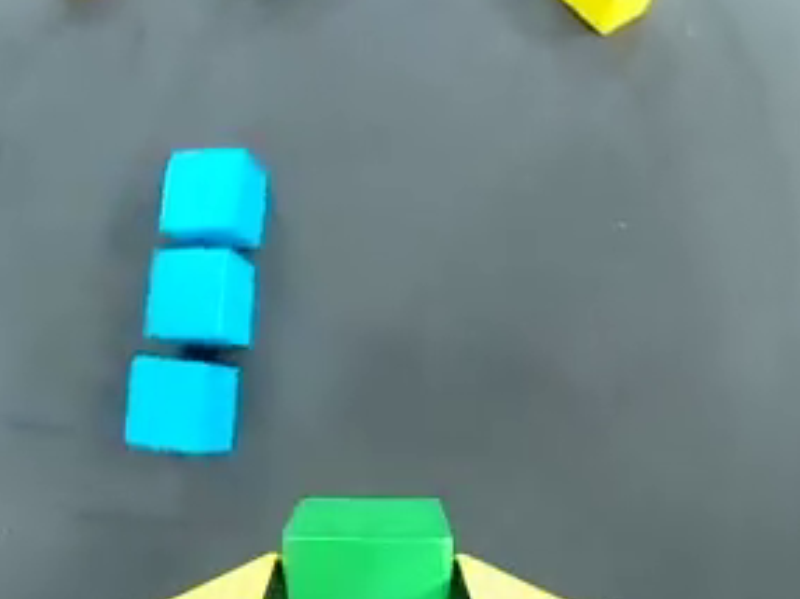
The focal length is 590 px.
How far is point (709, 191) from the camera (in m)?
0.204
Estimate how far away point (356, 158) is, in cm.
22.4
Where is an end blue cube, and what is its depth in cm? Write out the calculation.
Location: (180, 398)
Edge pixels: (178, 451), (187, 362)
Size in pixels = √((187 − 178)² + (451 − 362)²) = 89 px
Real size ≈ 3.0 cm
Depth = focal length × real size ÷ size in pixels = 590 × 3.0 ÷ 89 = 19.9 cm
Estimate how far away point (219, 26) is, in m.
0.242
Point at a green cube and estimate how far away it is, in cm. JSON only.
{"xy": [367, 564], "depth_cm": 9.9}
